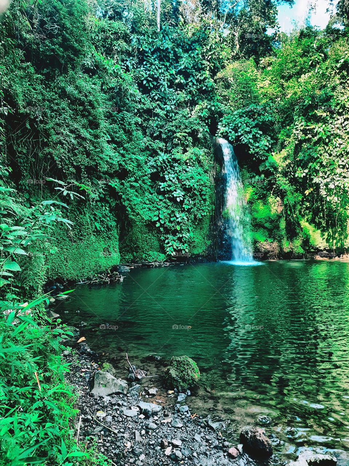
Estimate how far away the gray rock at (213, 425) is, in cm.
287.1
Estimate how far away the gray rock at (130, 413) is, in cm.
299.8
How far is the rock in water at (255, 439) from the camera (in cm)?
251.8
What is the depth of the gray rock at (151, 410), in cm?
308.6
